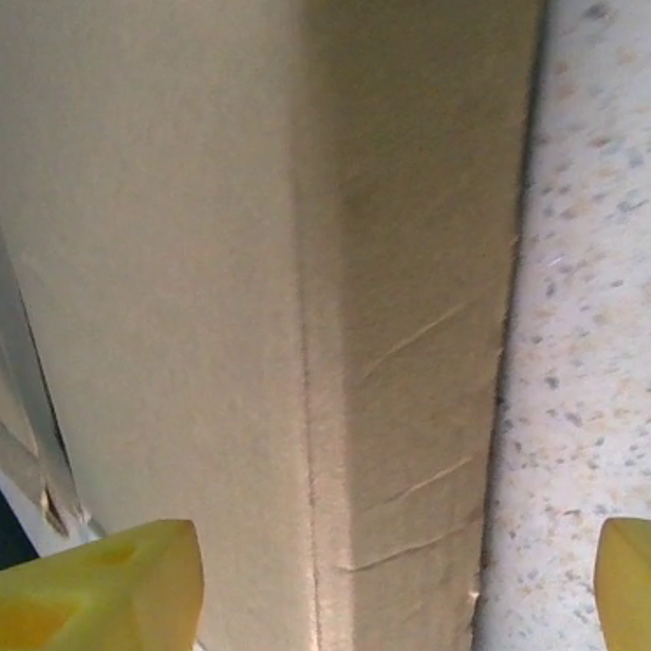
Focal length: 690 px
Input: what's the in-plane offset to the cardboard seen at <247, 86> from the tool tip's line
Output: 0.9 inches to the left and 2.1 inches up in the tool frame.
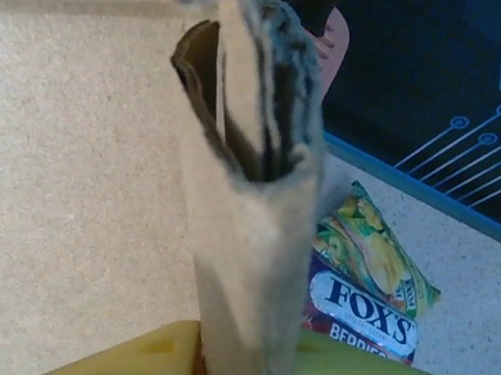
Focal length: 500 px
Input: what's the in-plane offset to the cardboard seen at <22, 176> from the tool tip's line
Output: 1.8 inches to the left and 0.7 inches up in the tool frame.
